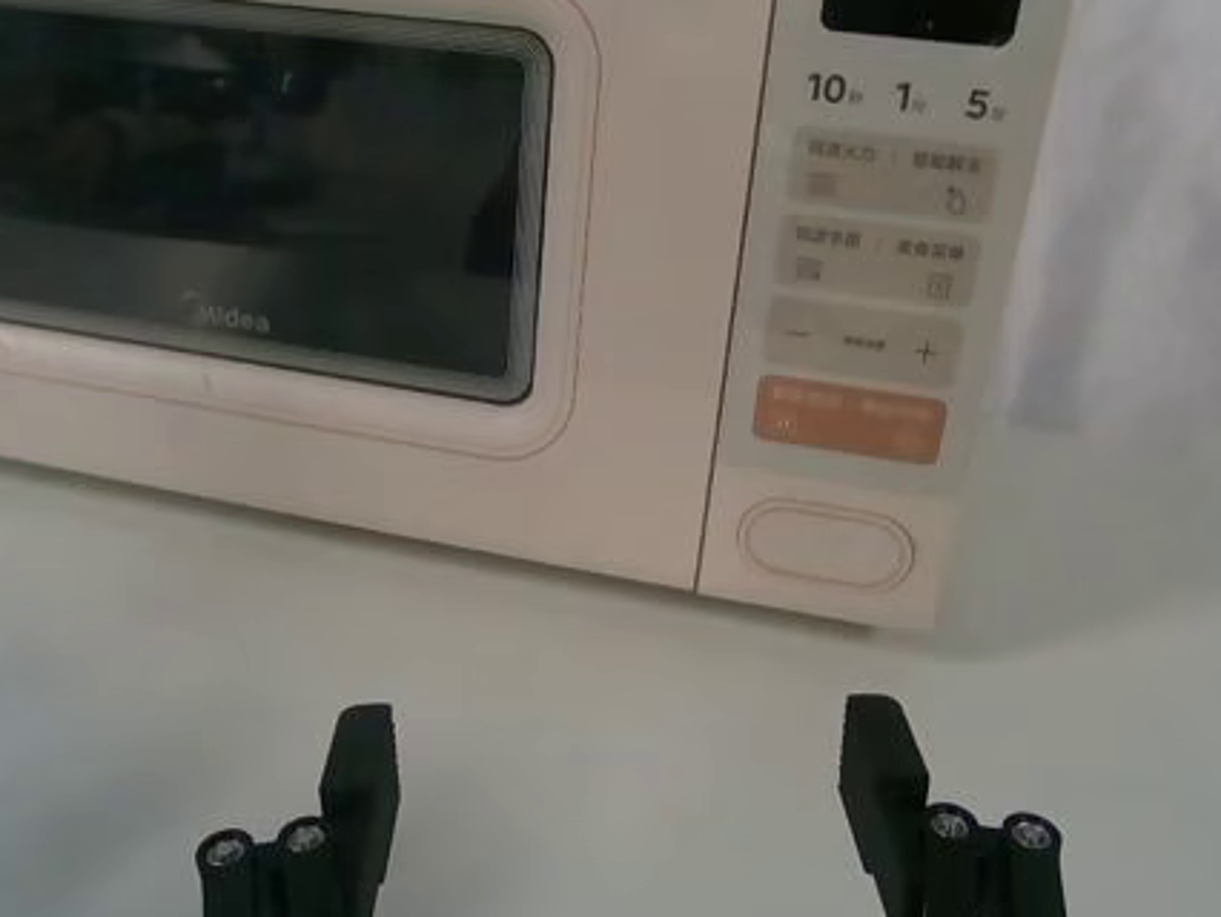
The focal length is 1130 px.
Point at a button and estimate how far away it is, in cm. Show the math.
Location: (792, 540)
Endpoints: (745, 534), (912, 555)
Size in the image = sqrt((912 - 745)**2 + (555 - 534)**2) = 168 px
Physical size ~ 5.5 cm
Distance from the camera = focal length * physical size / size in the image = 1130 * 5.5 / 168 = 37.0 cm
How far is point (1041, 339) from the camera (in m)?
0.638
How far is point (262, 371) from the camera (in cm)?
40.5
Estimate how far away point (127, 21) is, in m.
0.366
